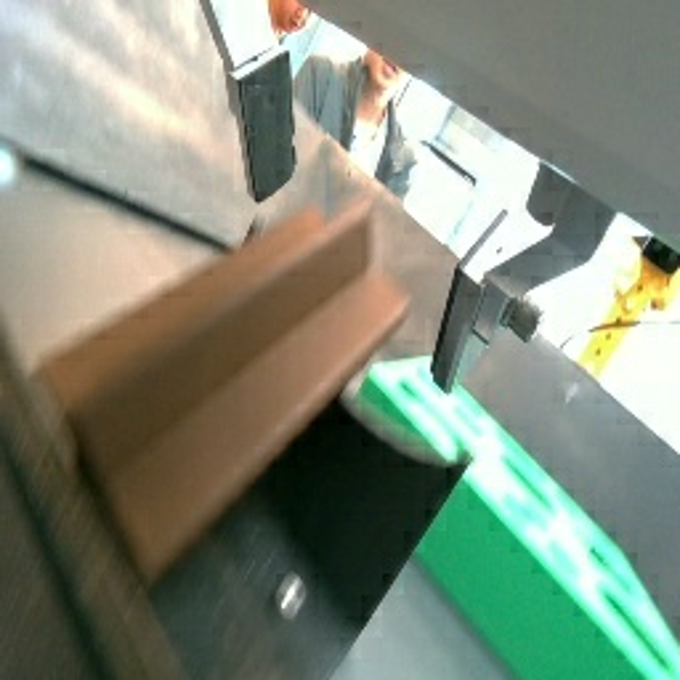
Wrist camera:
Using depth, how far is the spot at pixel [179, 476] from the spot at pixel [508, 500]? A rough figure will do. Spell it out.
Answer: two hundred ten millimetres
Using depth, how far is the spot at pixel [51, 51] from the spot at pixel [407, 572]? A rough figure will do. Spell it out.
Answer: three hundred forty-one millimetres
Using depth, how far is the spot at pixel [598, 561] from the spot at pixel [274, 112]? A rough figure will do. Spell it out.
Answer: three hundred nineteen millimetres
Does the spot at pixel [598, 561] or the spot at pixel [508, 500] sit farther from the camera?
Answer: the spot at pixel [598, 561]
